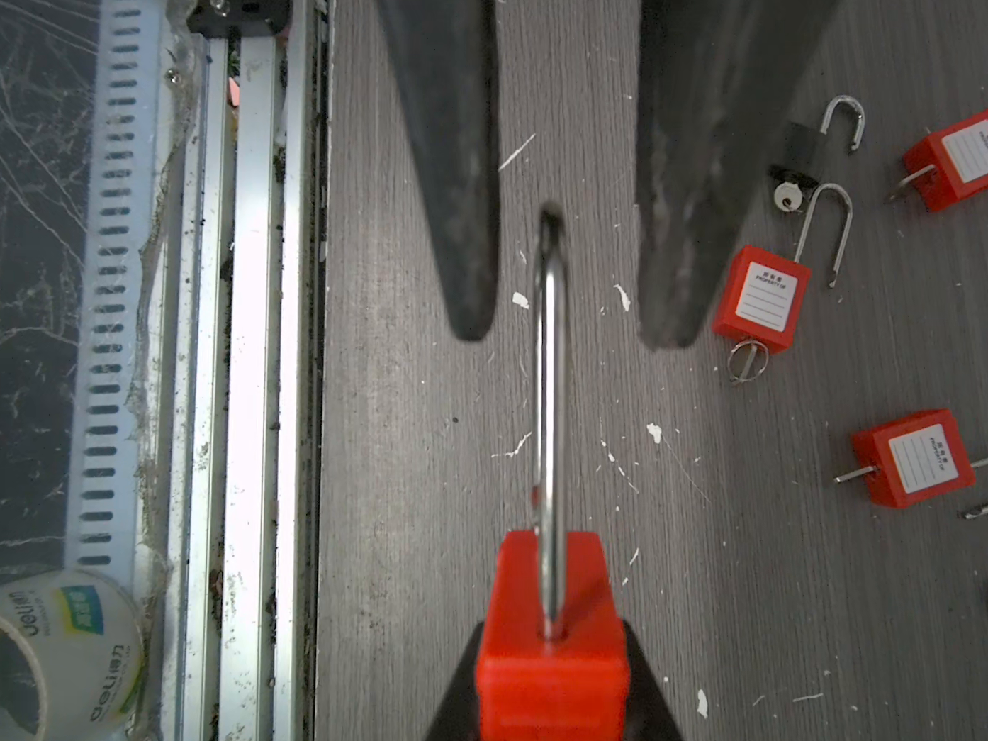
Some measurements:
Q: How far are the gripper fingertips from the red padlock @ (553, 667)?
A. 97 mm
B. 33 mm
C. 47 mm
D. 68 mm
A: B. 33 mm
